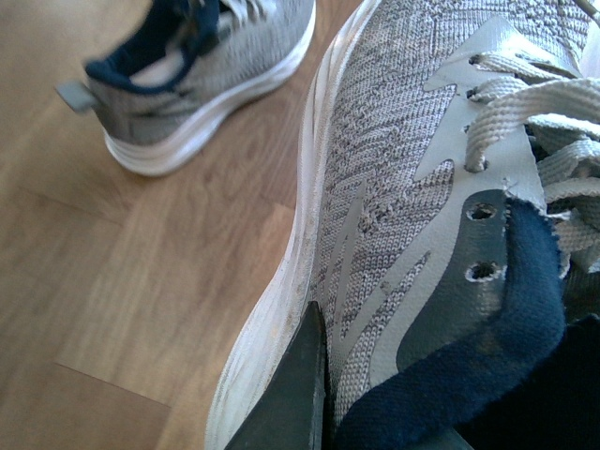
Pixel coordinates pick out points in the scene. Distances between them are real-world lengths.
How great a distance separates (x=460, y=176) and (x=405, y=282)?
0.027m

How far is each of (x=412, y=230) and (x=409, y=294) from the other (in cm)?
1.4

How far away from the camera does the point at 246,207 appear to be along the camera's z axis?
363 mm

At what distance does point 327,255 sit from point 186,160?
30.4cm

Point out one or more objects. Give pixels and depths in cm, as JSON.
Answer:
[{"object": "raised sneaker", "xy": [403, 188], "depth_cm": 8.5}]

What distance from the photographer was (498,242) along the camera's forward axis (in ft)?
0.220

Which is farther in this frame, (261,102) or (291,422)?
(261,102)

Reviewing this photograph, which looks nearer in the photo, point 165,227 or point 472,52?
point 472,52

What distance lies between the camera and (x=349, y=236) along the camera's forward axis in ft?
0.295

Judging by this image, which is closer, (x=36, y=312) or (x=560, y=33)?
(x=560, y=33)

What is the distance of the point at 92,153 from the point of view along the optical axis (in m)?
0.363

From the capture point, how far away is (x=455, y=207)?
0.075 m

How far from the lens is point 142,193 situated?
35.7cm

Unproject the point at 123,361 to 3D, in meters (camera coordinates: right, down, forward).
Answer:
(-0.153, 0.114, 0.321)

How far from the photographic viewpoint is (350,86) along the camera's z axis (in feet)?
0.420

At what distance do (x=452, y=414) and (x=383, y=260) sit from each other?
3.0 cm

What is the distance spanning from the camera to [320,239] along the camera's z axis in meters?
0.109

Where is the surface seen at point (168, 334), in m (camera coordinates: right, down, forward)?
(-0.118, 0.093, 0.331)
